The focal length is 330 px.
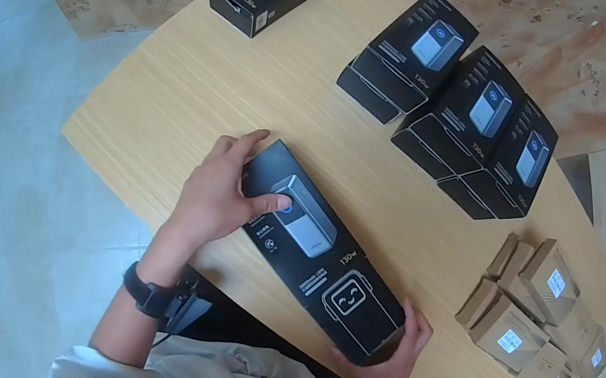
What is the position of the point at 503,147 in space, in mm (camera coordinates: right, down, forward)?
(270, -66, 385)

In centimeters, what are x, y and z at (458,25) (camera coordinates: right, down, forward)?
(21.5, -25.3, 40.1)

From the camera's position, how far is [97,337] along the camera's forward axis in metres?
0.279

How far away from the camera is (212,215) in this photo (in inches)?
12.39

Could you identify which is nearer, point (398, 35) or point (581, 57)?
point (398, 35)

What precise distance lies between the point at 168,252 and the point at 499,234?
533 mm

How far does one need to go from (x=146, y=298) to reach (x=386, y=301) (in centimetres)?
28.8

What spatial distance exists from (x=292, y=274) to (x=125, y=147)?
11.42 inches

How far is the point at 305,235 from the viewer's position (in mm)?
379

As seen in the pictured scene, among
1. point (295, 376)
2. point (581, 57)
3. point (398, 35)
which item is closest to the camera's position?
point (398, 35)

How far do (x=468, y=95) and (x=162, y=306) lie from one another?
454mm

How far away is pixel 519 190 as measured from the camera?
380 millimetres

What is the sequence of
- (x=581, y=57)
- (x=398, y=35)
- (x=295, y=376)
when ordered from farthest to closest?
1. (x=581, y=57)
2. (x=295, y=376)
3. (x=398, y=35)

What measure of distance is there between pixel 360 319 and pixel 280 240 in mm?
141

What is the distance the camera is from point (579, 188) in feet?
3.235

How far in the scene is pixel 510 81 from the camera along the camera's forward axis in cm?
40.9

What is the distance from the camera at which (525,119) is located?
0.403 metres

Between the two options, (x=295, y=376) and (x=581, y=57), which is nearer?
(x=295, y=376)

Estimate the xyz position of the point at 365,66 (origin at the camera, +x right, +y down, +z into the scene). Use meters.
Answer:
(0.075, -0.162, 0.400)

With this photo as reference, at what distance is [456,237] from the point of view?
0.486m

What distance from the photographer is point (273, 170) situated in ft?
1.280

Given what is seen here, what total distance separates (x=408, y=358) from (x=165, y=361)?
34.3 cm

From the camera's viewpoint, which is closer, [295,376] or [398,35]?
[398,35]
